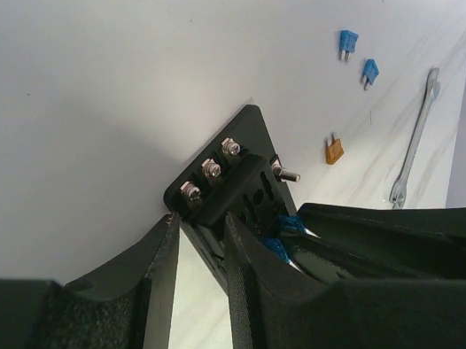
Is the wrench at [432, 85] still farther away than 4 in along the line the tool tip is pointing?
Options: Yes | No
Yes
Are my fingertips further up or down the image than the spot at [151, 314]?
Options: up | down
up
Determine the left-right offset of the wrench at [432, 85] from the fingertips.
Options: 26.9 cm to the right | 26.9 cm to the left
26.9 cm to the right
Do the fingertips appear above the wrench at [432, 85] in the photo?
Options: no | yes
no
